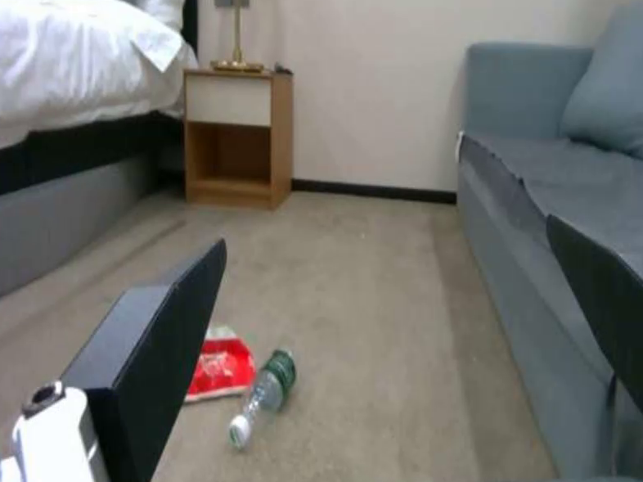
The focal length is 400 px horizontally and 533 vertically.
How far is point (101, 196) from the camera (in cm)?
136.6
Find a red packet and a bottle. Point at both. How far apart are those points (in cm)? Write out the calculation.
Red packet: at (220, 374), depth ≈ 73.5 cm
Bottle: at (263, 393), depth ≈ 67.6 cm
Difference in the image plane ≈ 9.3 cm
Depth difference = 73.5 − 67.6 = 5.9 cm
Straight-line distance = √(difference in the image plane² + depth difference²) = √(9.3² + 5.9²) = 11.0 cm
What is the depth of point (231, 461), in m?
0.606
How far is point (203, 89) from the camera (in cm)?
167.0
